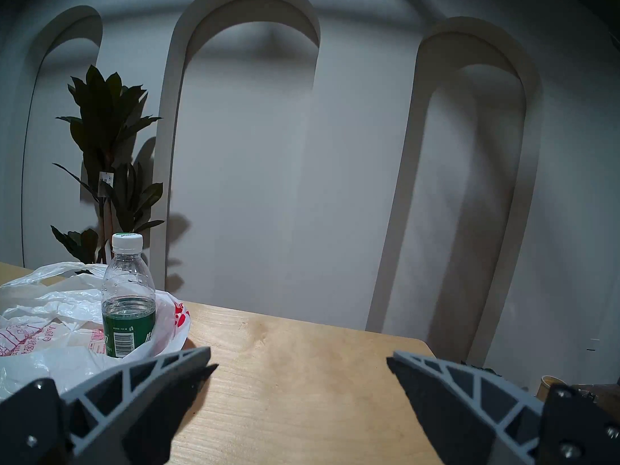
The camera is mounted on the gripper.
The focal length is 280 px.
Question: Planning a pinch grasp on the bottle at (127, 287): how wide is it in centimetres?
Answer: approx. 5.8cm

